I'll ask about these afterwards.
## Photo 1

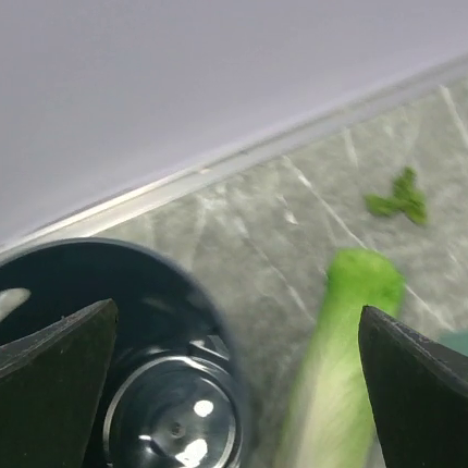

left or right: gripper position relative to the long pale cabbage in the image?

left

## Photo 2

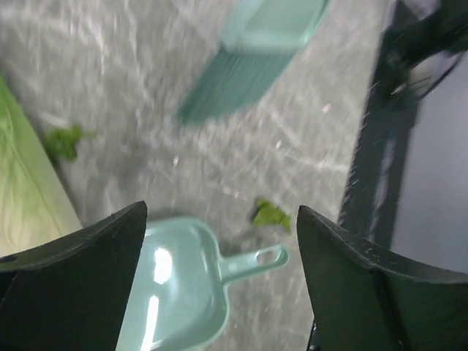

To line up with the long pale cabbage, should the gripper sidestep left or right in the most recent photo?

left

